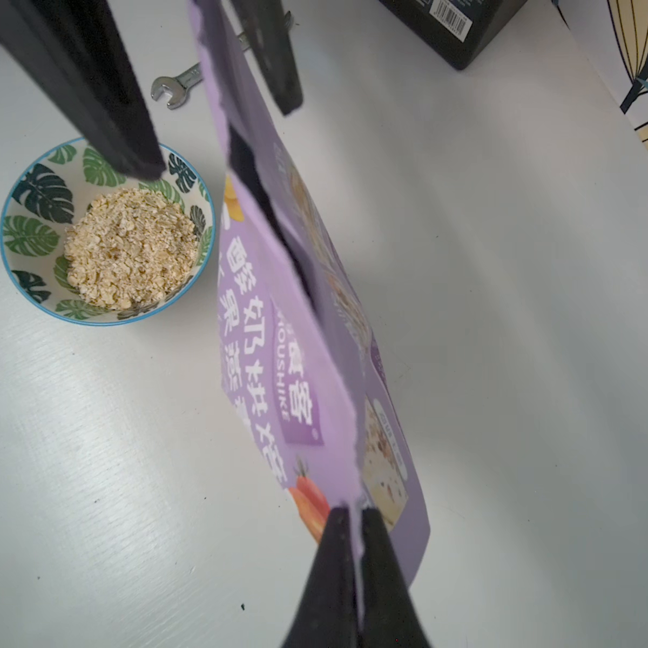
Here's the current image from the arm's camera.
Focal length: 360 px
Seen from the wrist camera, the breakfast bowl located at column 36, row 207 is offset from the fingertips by 8 inches to the left.
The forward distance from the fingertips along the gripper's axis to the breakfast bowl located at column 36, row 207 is 7 inches.
